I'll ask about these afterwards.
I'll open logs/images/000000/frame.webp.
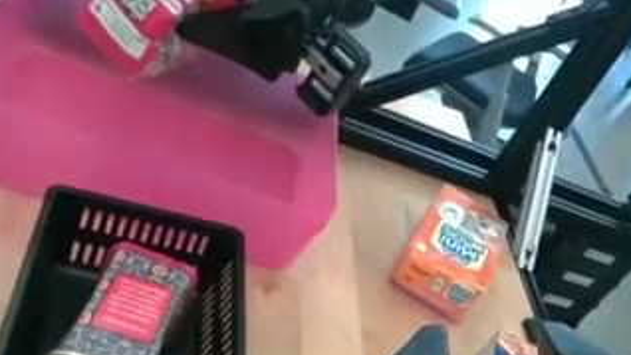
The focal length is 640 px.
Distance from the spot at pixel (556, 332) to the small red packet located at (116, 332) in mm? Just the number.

255

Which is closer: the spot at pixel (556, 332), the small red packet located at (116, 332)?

spot at pixel (556, 332)

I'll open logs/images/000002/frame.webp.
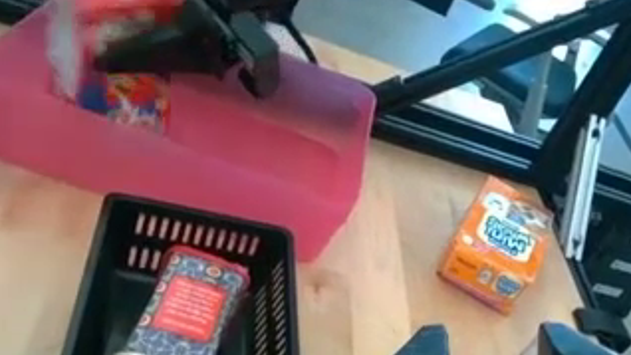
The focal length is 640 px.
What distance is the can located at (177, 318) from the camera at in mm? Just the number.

321

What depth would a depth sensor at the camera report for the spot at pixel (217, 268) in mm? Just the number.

356

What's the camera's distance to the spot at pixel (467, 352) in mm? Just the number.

459

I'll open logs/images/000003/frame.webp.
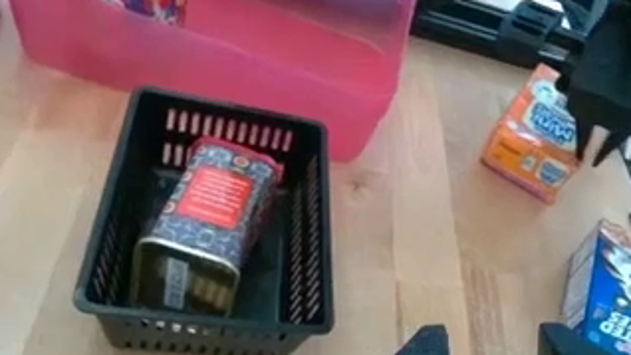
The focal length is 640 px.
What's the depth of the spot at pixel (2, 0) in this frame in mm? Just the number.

501

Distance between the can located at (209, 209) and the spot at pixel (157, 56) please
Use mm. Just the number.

155

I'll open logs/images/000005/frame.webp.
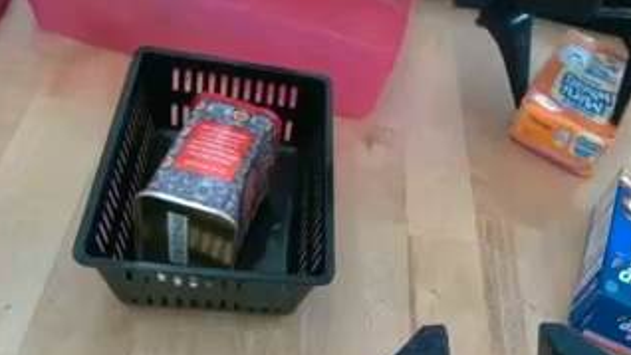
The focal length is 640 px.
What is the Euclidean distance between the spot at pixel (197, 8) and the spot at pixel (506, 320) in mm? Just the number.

266

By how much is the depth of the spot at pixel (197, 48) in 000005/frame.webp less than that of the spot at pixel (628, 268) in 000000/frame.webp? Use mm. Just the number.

316

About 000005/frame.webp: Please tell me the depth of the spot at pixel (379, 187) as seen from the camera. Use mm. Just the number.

419

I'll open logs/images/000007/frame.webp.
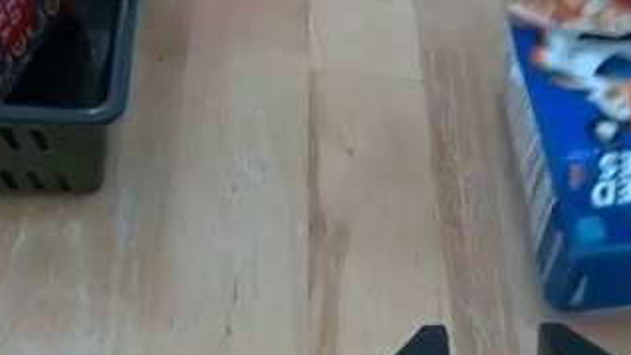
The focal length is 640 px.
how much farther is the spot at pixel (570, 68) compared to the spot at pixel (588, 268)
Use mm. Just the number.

42

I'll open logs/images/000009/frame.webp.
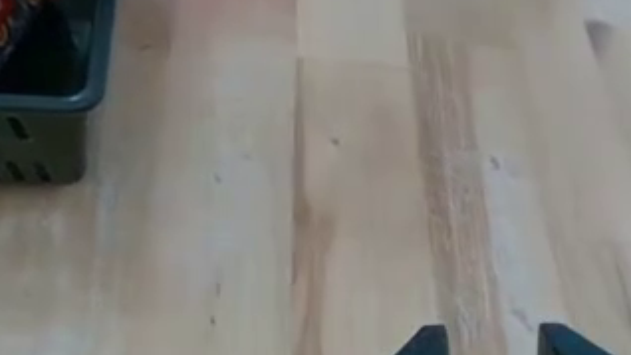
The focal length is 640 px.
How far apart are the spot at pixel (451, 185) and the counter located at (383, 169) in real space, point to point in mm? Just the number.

26

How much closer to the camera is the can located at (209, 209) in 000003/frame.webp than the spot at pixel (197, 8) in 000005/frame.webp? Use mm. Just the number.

104

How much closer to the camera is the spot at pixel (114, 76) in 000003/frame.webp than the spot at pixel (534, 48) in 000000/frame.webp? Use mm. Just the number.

146

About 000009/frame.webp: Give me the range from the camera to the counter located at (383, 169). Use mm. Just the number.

237

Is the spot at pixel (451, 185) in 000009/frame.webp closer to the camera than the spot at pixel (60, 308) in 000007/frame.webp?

nope

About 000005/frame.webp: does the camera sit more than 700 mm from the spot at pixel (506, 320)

nope

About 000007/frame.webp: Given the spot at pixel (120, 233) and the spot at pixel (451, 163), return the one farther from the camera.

spot at pixel (451, 163)

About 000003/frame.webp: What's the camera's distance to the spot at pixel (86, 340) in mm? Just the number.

330

